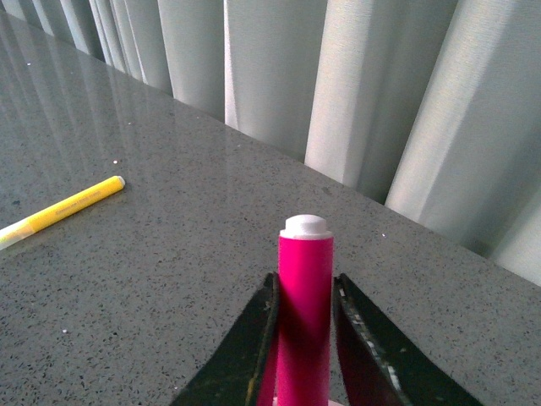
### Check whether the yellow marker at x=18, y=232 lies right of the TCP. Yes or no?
no

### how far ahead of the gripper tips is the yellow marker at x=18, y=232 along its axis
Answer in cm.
16.6 centimetres

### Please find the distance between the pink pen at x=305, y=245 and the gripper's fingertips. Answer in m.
0.018 metres

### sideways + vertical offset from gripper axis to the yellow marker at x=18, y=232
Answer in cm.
left: 23.1 centimetres / down: 9.6 centimetres

